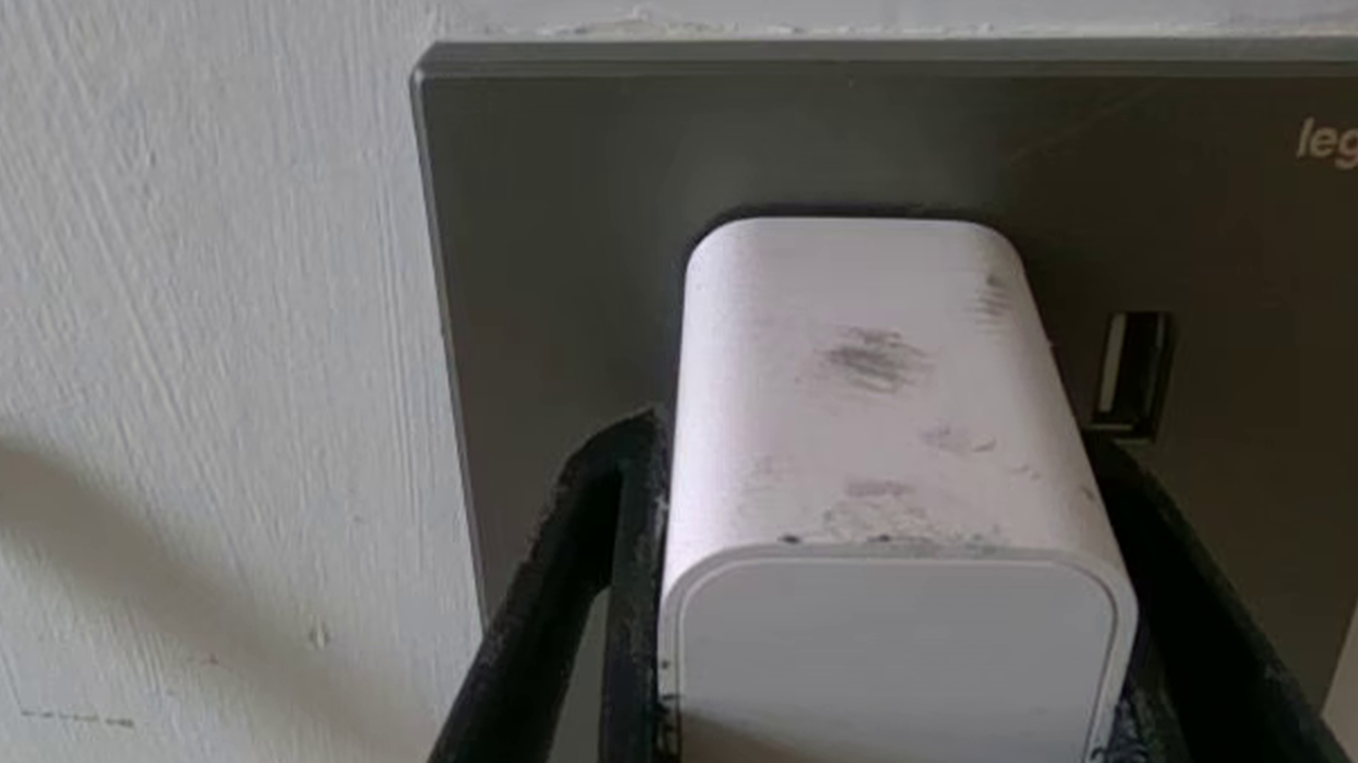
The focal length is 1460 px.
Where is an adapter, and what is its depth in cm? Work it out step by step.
Pixel: (890, 685)
Endpoints: (660, 666), (1127, 666)
Size in pixels = 1127 - 660 = 467 px
True size: about 3.0 cm
Distance from the camera = focal length * true size / size in pixels = 1460 * 3.0 / 467 = 9.4 cm
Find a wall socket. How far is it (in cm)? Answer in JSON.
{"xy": [1311, 327], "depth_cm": 12.7}
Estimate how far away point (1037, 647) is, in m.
0.093
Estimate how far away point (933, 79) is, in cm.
11.5
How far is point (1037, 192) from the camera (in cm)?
12.0
